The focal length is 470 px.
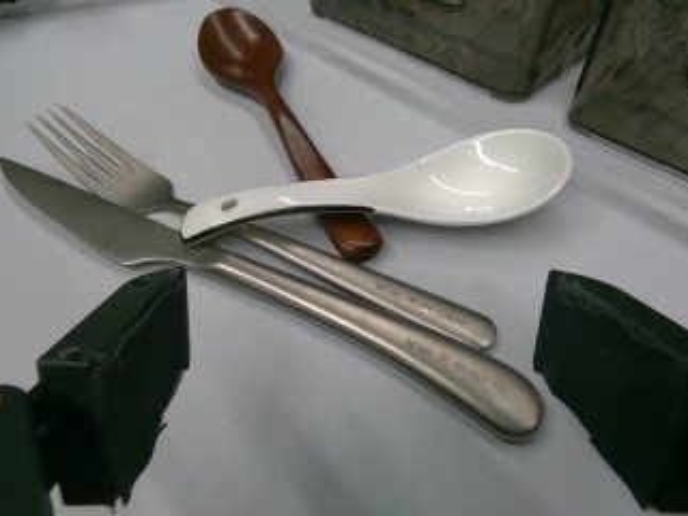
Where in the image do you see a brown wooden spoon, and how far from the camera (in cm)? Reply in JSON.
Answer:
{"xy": [271, 93], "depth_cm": 20.9}

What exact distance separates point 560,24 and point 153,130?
7.20 inches

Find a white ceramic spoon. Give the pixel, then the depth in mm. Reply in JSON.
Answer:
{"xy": [441, 181], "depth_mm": 167}

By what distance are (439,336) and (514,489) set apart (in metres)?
0.042

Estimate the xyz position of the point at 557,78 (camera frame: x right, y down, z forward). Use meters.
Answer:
(0.098, -0.083, 0.221)

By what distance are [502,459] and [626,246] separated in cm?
8.8

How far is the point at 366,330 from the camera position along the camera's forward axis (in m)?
0.139

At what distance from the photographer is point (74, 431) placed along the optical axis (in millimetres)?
58

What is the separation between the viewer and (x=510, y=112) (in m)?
0.207

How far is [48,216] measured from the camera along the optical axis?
0.175 meters

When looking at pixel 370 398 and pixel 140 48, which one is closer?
pixel 370 398

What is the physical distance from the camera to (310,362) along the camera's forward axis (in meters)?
0.136

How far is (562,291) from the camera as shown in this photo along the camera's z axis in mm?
88

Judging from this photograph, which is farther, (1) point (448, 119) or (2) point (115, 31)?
(2) point (115, 31)

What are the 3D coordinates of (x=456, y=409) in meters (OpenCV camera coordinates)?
(0.030, 0.040, 0.126)

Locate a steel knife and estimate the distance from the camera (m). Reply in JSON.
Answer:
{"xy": [106, 222], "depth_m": 0.171}

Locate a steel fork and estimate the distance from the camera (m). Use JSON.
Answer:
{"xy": [140, 181], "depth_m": 0.188}

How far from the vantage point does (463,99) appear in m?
0.215

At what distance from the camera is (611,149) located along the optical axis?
0.189 meters

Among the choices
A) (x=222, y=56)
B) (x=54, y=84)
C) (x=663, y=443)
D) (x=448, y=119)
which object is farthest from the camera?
(x=54, y=84)

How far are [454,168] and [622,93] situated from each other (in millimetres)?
69
